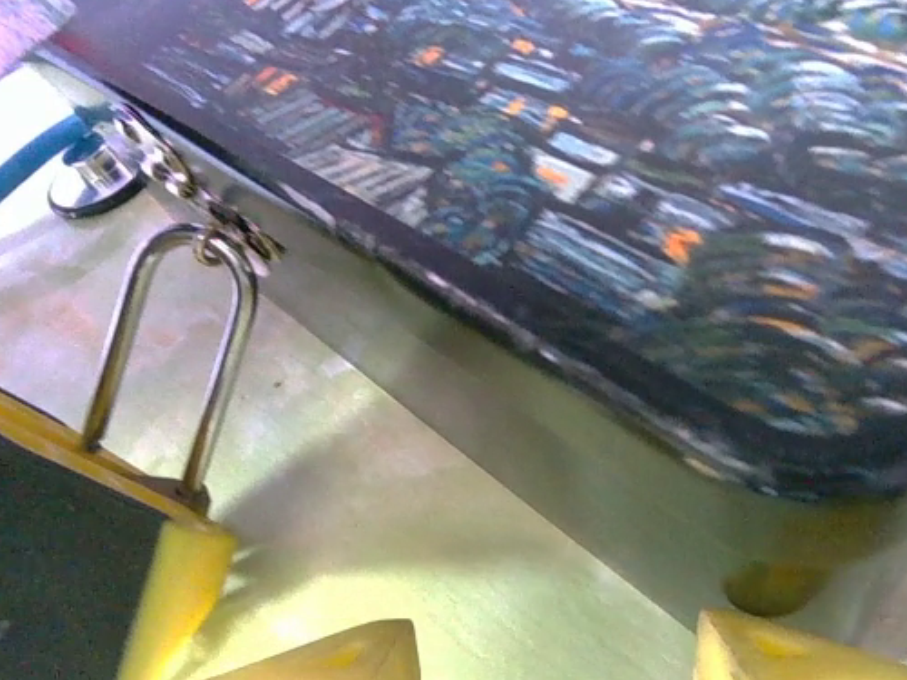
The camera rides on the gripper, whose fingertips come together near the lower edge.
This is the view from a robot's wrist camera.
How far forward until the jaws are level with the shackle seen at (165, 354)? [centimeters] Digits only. 11.9
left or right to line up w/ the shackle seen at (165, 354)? left
